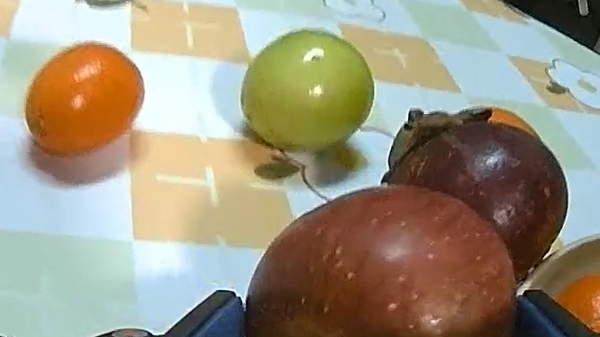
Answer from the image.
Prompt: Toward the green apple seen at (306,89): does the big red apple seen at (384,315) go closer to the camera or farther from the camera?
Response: Farther

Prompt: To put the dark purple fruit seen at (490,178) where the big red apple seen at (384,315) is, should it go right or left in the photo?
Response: Left

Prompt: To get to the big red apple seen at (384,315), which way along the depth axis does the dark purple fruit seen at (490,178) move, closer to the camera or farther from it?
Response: Closer

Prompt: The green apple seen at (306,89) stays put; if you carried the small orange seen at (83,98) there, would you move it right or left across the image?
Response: Right

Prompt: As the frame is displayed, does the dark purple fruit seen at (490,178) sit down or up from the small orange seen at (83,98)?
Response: Down

